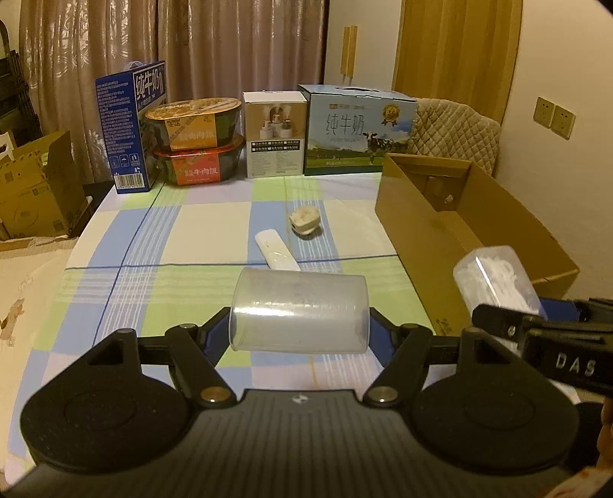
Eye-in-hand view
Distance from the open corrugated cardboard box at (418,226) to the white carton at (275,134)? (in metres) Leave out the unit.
0.36

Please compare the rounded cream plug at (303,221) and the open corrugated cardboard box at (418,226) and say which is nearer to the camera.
open corrugated cardboard box

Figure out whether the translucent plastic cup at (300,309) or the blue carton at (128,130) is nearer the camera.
translucent plastic cup

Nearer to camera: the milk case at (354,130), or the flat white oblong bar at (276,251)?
flat white oblong bar

